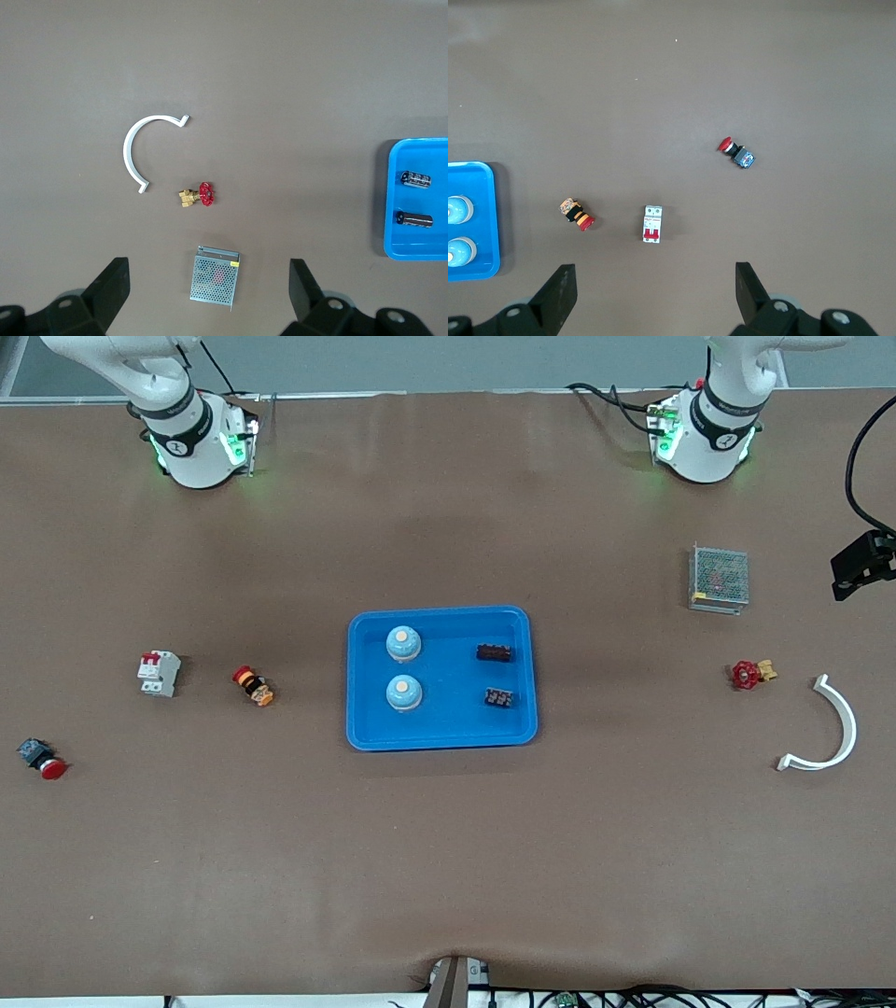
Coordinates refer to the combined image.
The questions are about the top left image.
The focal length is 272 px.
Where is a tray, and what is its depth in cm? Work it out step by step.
Position in the image: (419, 249)
Opposite edges: (415, 138), (415, 260)
Apparent size = 260 - 138 = 122 px
True size ≈ 26.4 cm
Depth = focal length · true size / apparent size = 272 · 26.4 / 122 = 58.9 cm
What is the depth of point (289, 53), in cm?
56.0
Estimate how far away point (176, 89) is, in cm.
58.4
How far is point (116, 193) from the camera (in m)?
0.627
